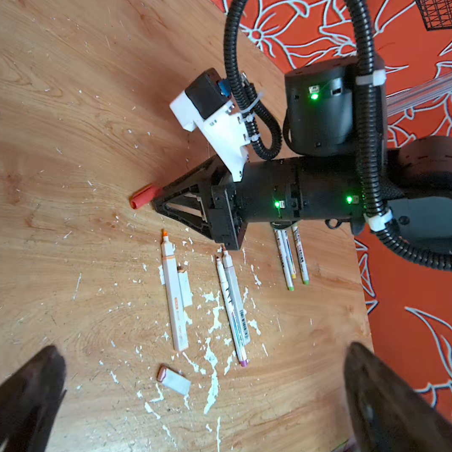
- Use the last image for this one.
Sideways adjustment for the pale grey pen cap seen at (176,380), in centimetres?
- Should be 2.1 cm to the left.
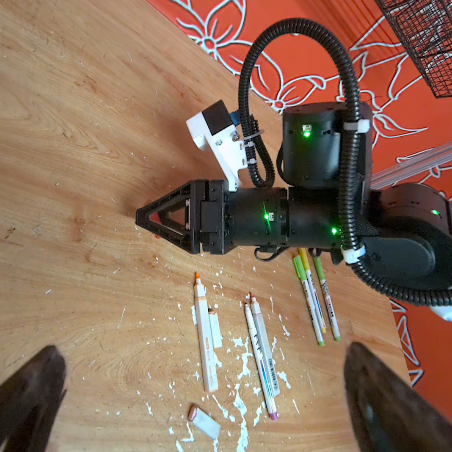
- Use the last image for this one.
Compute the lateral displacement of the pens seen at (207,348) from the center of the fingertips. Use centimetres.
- Roughly 1.3 cm to the right.
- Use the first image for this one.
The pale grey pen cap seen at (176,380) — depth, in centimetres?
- Roughly 29.1 cm.
